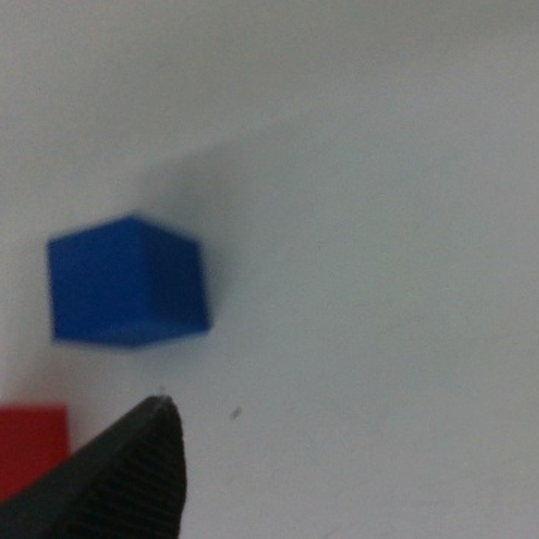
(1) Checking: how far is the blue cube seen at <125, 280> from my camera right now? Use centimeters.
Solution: Somewhere near 29.7 cm.
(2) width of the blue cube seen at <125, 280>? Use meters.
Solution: 0.070 m wide.
